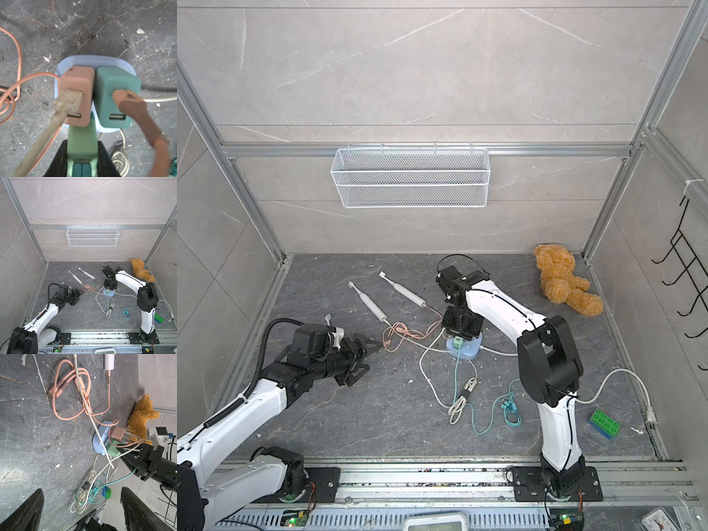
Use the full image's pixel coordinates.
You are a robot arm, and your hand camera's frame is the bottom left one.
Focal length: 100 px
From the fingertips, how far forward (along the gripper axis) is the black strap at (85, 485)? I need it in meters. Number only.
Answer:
0.169
